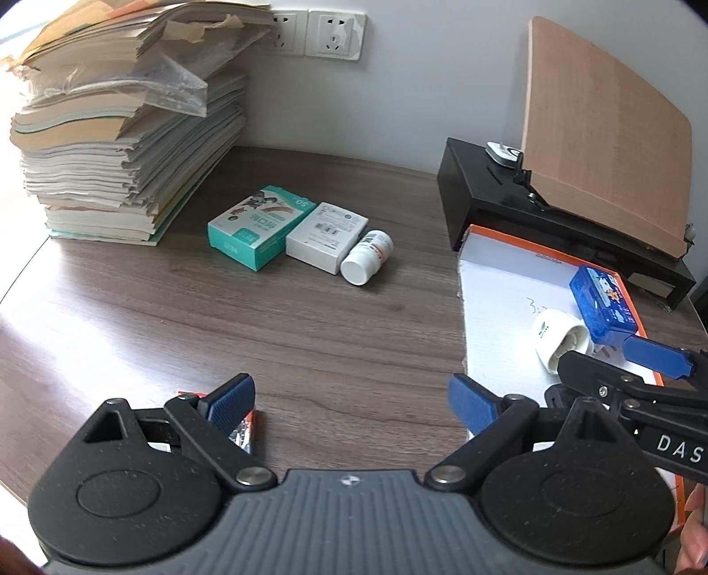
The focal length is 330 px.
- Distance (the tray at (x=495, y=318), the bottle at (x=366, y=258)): 14.7 centimetres
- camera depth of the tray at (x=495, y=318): 31.9 centimetres
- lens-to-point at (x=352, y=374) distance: 26.2 centimetres
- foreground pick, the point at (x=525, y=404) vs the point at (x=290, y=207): the point at (x=525, y=404)
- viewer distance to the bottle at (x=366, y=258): 31.0 centimetres
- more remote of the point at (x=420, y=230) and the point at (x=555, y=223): the point at (x=420, y=230)
